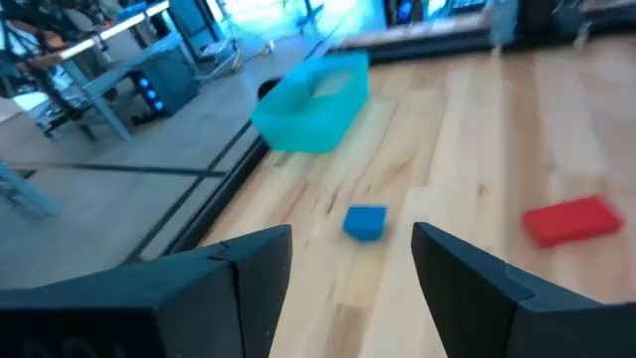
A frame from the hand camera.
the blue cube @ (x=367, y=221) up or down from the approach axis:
down
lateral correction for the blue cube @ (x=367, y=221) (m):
right: 0.033
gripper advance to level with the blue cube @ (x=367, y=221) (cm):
18.2
